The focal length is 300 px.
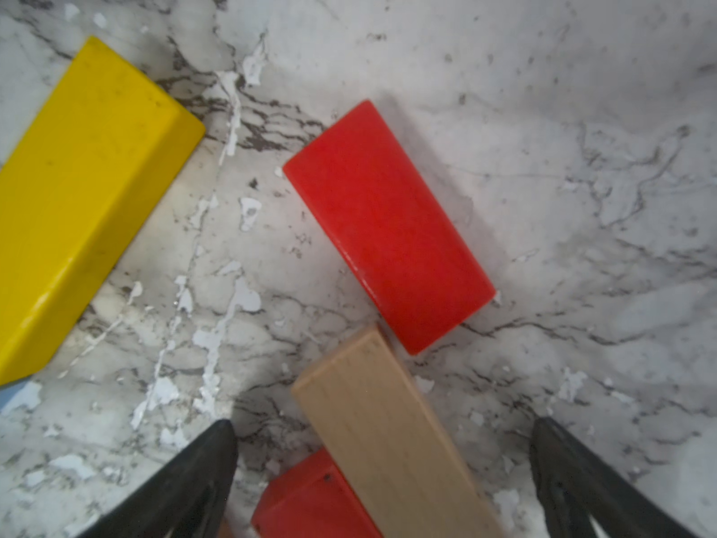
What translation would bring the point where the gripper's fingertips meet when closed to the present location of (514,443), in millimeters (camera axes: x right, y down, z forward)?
(45, 4, 2)

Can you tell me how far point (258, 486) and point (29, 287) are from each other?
0.085 meters

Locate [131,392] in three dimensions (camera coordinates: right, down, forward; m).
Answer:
(-0.073, 0.037, 0.103)

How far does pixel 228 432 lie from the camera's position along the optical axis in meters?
0.097

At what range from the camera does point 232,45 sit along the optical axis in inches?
3.74

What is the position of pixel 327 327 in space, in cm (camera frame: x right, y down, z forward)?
(-1.0, 1.8, 9.8)

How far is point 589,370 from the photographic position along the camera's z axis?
0.094 m

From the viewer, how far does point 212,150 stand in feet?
0.319

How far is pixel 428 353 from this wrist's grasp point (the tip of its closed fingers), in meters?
0.030

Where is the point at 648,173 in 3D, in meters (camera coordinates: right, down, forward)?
(0.092, -0.028, 0.090)

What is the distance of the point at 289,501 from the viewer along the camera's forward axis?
87mm

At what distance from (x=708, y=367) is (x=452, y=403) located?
0.084 metres

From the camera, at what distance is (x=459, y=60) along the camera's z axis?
9.1 centimetres

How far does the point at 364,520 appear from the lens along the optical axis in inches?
3.41

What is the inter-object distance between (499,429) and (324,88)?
116 millimetres

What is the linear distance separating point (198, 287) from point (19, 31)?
0.299 ft

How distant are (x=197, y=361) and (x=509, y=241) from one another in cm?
10.6

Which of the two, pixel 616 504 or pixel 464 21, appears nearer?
pixel 616 504

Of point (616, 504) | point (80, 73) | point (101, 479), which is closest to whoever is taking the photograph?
point (616, 504)

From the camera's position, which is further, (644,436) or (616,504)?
(644,436)

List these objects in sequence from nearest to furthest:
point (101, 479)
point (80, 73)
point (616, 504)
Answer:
point (616, 504), point (80, 73), point (101, 479)

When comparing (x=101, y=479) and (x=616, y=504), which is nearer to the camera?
(x=616, y=504)

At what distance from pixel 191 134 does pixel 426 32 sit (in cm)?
7.6

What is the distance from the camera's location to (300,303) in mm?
98

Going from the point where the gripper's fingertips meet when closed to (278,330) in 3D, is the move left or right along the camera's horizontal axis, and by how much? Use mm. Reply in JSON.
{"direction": "left", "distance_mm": 32}

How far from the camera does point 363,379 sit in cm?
8.4

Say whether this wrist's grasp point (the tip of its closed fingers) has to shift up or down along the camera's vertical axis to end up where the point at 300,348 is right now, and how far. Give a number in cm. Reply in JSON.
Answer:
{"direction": "up", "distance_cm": 2.6}
